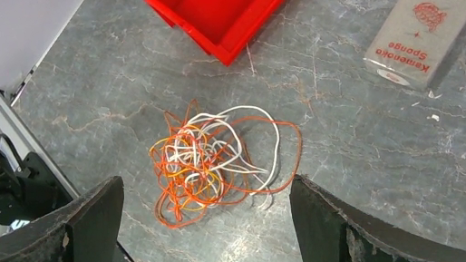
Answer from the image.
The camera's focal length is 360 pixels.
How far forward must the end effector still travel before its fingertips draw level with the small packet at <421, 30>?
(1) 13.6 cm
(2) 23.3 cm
2
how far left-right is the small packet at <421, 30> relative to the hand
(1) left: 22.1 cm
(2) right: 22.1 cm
2
